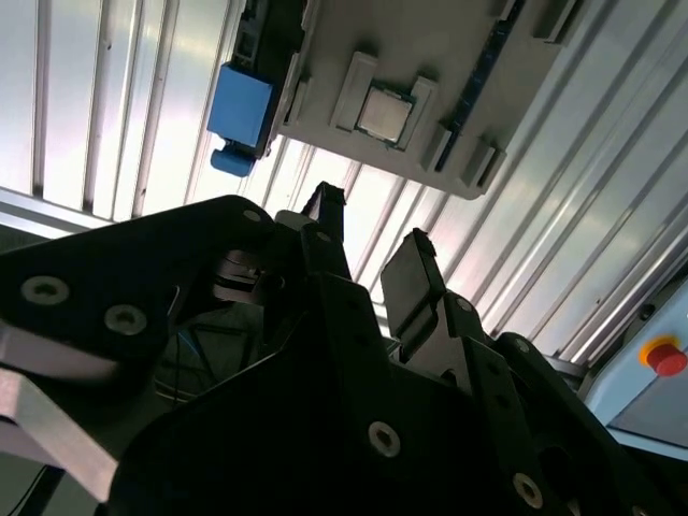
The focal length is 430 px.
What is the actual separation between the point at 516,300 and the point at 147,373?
405mm

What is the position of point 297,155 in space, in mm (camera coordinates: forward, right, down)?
(340, -36, -79)

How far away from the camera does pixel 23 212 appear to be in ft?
1.177

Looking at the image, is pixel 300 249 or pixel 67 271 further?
pixel 300 249

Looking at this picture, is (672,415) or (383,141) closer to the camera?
(383,141)

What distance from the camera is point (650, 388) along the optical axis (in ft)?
1.401

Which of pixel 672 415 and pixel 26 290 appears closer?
pixel 26 290

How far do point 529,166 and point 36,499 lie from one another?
127.6 centimetres

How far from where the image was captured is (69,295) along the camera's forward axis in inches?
2.71

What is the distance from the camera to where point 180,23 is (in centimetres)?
29.2

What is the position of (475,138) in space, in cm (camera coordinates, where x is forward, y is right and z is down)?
(32.8, 10.3, -9.0)

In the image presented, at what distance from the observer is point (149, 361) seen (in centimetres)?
6.8

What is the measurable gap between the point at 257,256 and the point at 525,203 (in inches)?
12.42

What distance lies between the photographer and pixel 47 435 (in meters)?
0.067

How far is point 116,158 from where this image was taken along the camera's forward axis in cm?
33.9

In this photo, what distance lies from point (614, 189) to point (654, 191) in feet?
0.116

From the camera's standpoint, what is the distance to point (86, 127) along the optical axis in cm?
32.6

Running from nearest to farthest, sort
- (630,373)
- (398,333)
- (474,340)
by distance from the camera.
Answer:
(474,340) → (398,333) → (630,373)

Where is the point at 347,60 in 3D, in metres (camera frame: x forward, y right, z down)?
(0.297, 0.004, -0.136)

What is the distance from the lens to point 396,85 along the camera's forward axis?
1.007 ft

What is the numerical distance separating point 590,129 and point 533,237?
0.324 feet

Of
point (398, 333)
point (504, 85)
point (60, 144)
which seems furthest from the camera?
point (60, 144)

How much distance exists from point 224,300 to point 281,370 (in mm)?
34
